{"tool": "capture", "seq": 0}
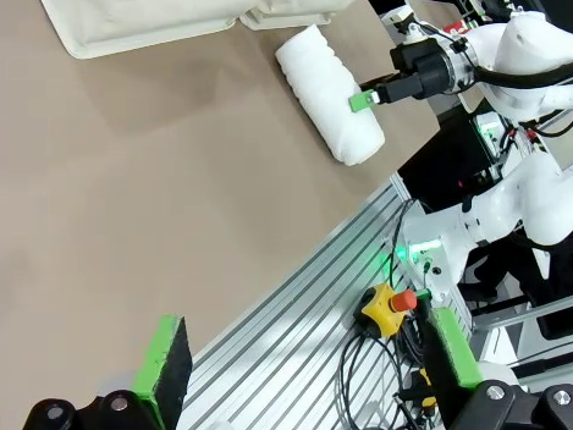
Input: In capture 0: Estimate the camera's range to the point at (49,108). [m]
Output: 0.369
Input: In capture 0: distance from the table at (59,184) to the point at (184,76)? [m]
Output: 0.220
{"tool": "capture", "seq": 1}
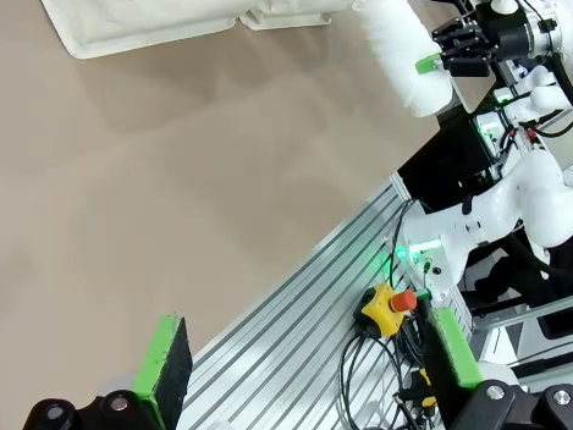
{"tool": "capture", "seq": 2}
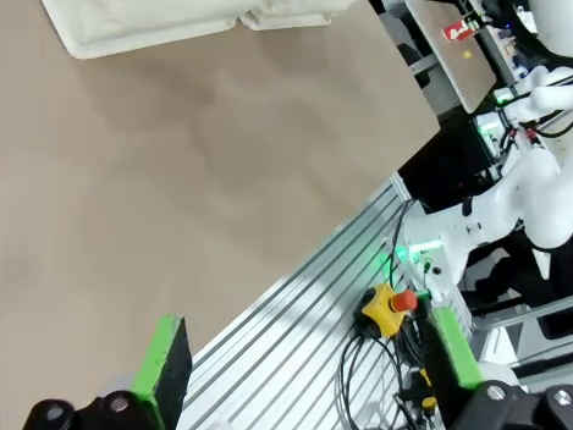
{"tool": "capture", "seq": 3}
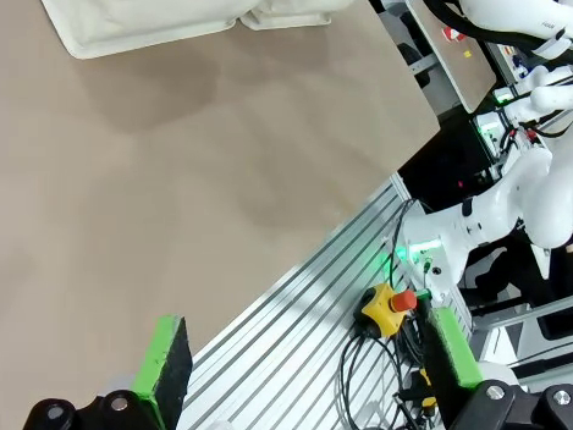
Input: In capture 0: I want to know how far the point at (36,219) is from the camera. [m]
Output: 0.332
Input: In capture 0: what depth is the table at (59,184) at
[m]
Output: 0.356
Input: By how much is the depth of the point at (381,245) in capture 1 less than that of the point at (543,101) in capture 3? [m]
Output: 0.767
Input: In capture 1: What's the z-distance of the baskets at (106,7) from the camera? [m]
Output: 0.360
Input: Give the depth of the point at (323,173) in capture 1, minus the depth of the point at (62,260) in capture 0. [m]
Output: 0.300
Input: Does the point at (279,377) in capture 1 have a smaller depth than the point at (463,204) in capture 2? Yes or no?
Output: yes
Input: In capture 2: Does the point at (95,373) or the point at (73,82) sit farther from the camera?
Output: point at (73,82)
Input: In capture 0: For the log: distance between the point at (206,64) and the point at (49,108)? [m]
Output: 0.229
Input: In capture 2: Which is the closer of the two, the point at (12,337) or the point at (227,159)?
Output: point at (12,337)
